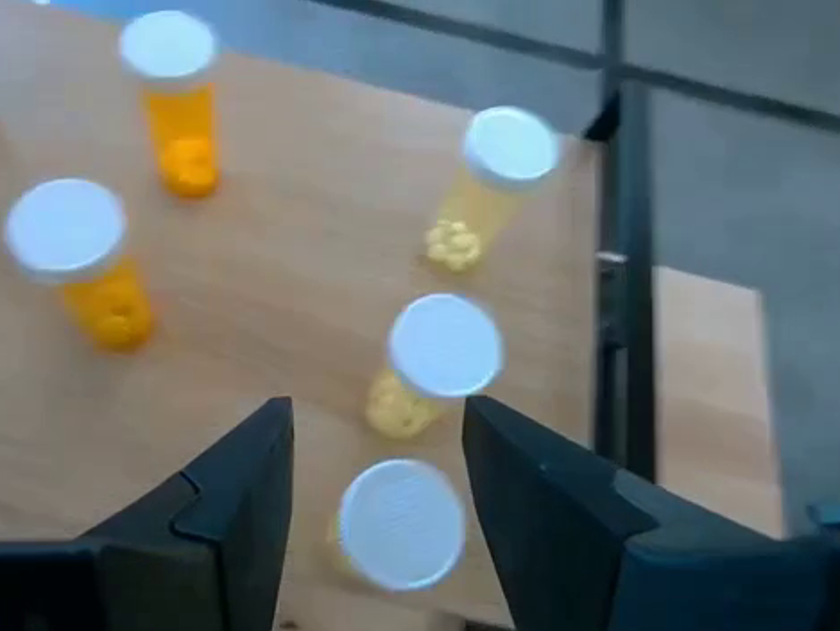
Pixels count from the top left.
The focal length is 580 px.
Planning a pinch grasp on the white cap located at <400, 509>: how wide is it? around 2.6 cm
Which is closer to where the photo was taken from, the white cap located at <400, 509> or the yellow bottle located at <65, 226>? the white cap
In the real world, how wide is the yellow bottle located at <65, 226>? around 2.3 cm
